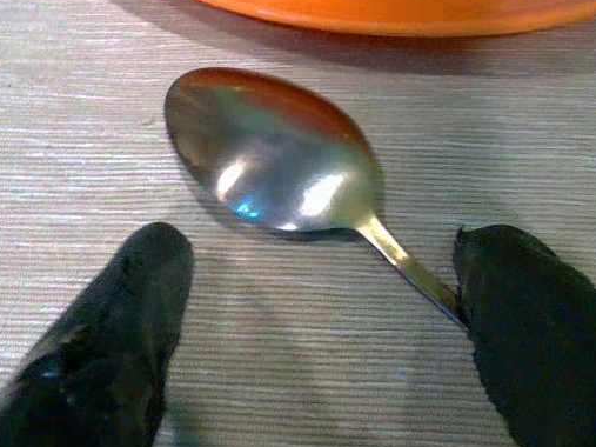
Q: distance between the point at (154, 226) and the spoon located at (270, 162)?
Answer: ~1.3in
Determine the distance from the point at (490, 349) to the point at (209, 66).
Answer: ~4.1in
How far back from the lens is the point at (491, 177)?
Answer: ~4.6in
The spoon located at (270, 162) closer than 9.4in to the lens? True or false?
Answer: true
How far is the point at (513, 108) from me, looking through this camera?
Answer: ~5.0in
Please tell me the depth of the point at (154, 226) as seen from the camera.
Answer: ~3.9in
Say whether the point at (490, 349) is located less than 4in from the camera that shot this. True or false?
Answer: true
